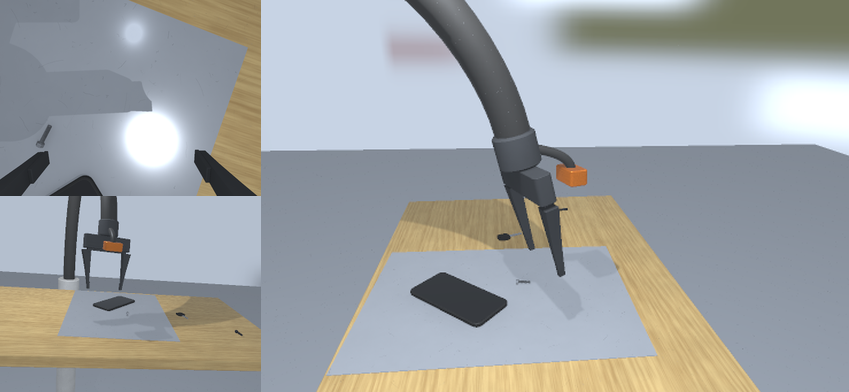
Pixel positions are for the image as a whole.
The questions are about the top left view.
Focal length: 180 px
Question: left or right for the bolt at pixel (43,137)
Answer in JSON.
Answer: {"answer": "left"}

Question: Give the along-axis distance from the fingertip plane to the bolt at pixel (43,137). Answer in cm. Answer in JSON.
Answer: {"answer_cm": 7.4}

